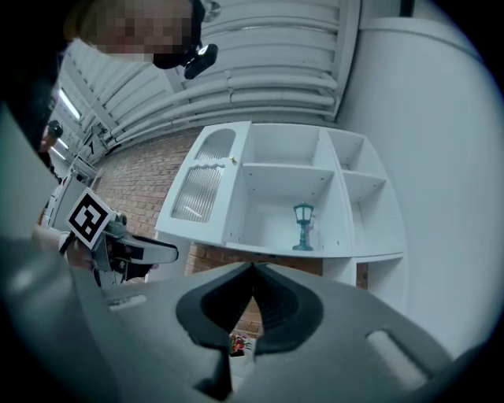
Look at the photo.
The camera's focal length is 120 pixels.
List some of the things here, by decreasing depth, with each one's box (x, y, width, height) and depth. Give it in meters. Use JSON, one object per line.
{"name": "white cabinet", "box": [156, 122, 249, 137], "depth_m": 0.475}
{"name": "teal lantern", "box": [292, 202, 21, 49], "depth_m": 0.416}

